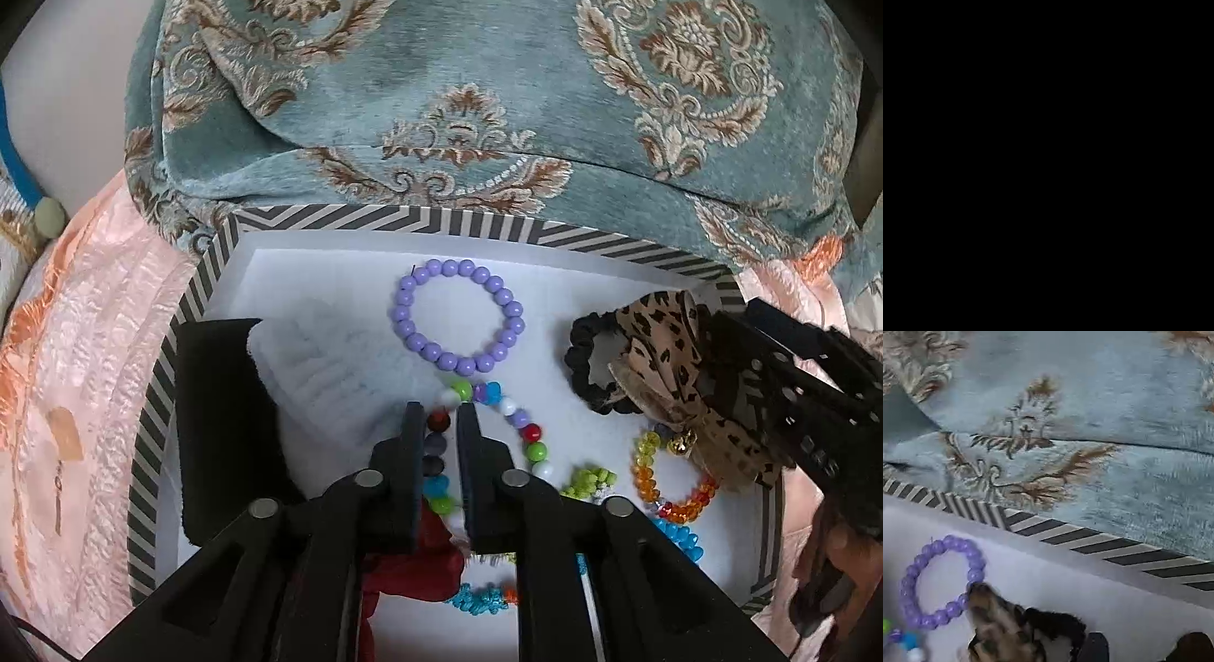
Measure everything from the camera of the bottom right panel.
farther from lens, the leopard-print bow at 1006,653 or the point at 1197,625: the point at 1197,625
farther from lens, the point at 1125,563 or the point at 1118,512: the point at 1118,512
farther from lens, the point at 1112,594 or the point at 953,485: the point at 953,485
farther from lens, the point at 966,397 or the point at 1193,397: the point at 966,397
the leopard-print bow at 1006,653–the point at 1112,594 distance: 7.2 centimeters
